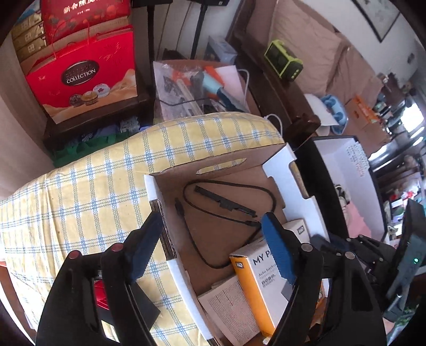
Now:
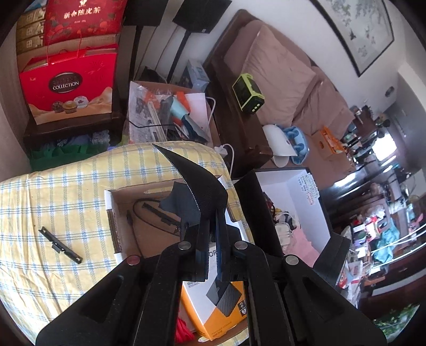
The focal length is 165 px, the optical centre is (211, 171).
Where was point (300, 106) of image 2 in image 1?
[331, 74]
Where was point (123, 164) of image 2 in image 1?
[162, 142]
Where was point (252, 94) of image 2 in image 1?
[289, 60]
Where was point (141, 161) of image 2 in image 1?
[185, 137]
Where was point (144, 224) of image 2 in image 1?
[198, 213]
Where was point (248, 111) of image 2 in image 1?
[288, 78]
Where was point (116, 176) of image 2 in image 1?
[156, 158]
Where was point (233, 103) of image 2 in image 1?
[269, 72]
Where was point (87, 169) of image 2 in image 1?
[118, 154]
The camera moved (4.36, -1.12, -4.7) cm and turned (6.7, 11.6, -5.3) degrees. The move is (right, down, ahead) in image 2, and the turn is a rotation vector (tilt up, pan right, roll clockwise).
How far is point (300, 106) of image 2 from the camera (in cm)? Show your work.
In image 1: (331, 74)
Lens distortion: too large to triangulate
Depth ≈ 105.3 cm
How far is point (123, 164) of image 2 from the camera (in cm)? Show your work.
In image 1: (162, 142)
Lens distortion: too large to triangulate
Depth ≈ 25.7 cm
